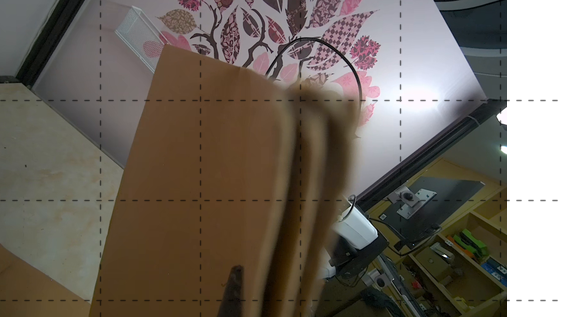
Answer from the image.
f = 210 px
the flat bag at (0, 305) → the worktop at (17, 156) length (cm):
28.1
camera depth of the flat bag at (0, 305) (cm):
28.1
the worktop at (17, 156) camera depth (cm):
42.3
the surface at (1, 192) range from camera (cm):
36.4
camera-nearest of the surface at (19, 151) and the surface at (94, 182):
surface at (19, 151)
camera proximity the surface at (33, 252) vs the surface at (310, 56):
surface at (33, 252)
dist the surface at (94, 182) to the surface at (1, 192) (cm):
17.0
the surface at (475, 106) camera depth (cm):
68.5
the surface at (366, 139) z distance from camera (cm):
71.3
